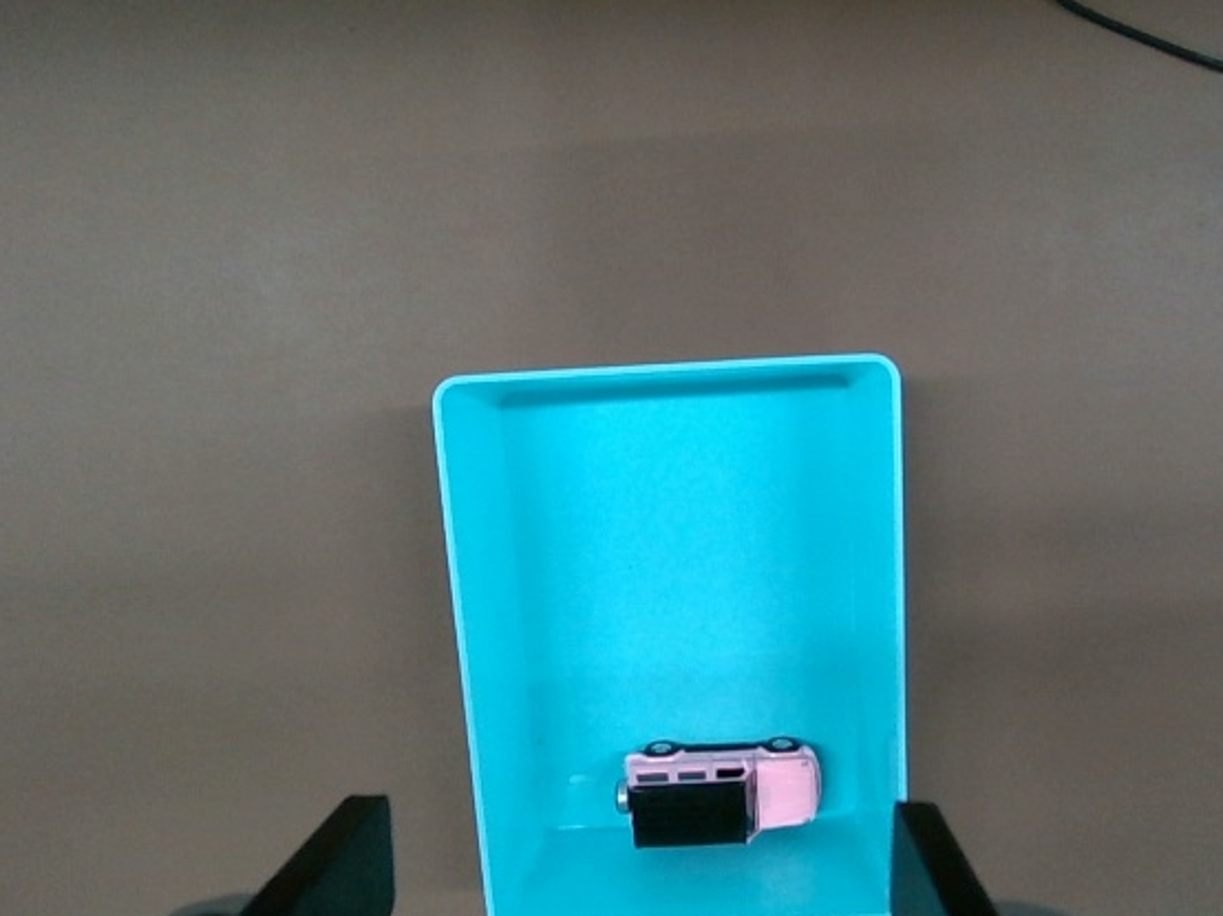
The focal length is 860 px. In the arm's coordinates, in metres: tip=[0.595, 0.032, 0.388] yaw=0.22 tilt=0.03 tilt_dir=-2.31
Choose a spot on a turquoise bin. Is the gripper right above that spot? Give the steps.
Turquoise bin: at (672, 537)
Where the gripper would land: (697, 524)
Error right in the picture ≈ -0.015 m
Error up in the picture ≈ -0.009 m
Picture right, in the arm's axes = (cos(yaw), sin(yaw)) = (cos(0.22), sin(0.22)) = (0.976, 0.218)
Picture up, in the arm's axes = (-sin(yaw), cos(yaw)) = (-0.218, 0.976)
Move = error right × picture right + error up × picture up = -0.015 × (0.976, 0.218) + (-0.009) × (-0.218, 0.976) = (-0.013, -0.012) m
Goal = tip + move = (0.595, 0.032) + (-0.013, -0.012) = (0.582, 0.020) m
Distance to move = √((-0.013)² + (-0.012)²) = 0.018 m
Lined up (within 0.02 m)? 0.018 < 0.02, so yes
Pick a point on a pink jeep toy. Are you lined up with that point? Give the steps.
Pink jeep toy: at (687, 793)
Where the gripper would land: (697, 524)
Error right in the picture ≈ -0.007 m
Error up in the picture ≈ -0.160 m
Picture right, in the arm's axes = (cos(yaw), sin(yaw)) = (cos(0.22), sin(0.22)) = (0.976, 0.218)
Picture up, in the arm's axes = (-sin(yaw), cos(yaw)) = (-0.218, 0.976)
Move = error right × picture right + error up × picture up = -0.007 × (0.976, 0.218) + (-0.160) × (-0.218, 0.976) = (0.028, -0.158) m
Goal = tip + move = (0.595, 0.032) + (0.028, -0.158) = (0.623, -0.126) m
Distance to move = √(0.028² + (-0.158)²) = 0.160 m
Lined up (within 0.02 m)? 0.160 ≥ 0.02, so no
